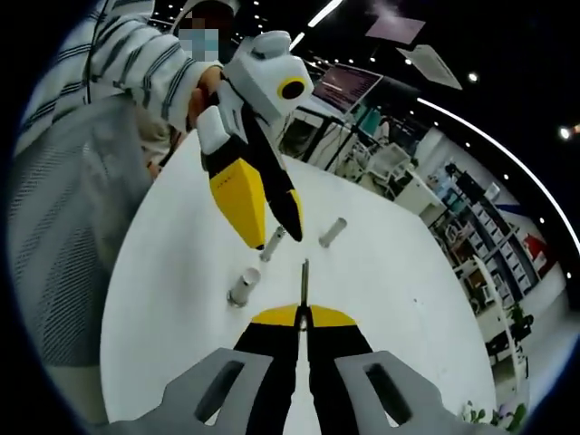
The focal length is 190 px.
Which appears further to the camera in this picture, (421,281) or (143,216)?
(421,281)

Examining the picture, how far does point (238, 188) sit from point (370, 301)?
0.327 m

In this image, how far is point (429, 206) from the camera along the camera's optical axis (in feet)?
10.101

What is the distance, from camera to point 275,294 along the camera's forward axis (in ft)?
0.807

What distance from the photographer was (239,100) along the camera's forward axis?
5.08 inches

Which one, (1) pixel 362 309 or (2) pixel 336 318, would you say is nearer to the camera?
(2) pixel 336 318

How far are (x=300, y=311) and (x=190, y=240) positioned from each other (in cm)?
20.1

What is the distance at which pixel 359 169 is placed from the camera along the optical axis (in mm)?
2580

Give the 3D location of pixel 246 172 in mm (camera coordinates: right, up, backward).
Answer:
(-25, 24, -88)

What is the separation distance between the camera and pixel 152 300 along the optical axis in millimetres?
154

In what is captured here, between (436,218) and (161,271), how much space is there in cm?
411.3

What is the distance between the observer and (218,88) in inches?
4.22

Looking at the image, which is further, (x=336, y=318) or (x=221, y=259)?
(x=221, y=259)

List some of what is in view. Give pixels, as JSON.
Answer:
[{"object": "thin cotter pin", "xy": [305, 274]}]

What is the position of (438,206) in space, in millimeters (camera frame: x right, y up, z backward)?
(2678, 310, -2999)

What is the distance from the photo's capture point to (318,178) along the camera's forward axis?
1.897 feet

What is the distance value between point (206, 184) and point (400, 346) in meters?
0.477

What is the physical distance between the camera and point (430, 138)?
4.496 m
